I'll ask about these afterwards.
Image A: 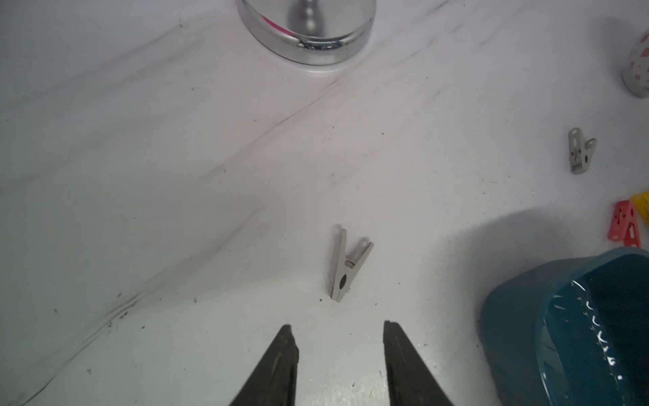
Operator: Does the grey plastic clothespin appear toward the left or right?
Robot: Right
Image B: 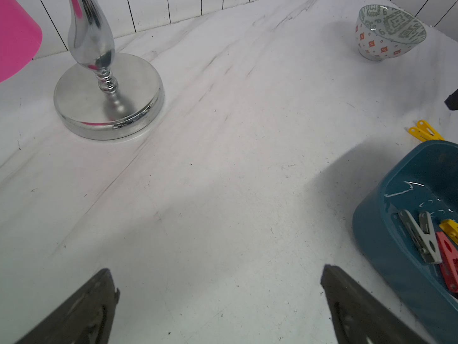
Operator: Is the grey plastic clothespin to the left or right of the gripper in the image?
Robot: Right
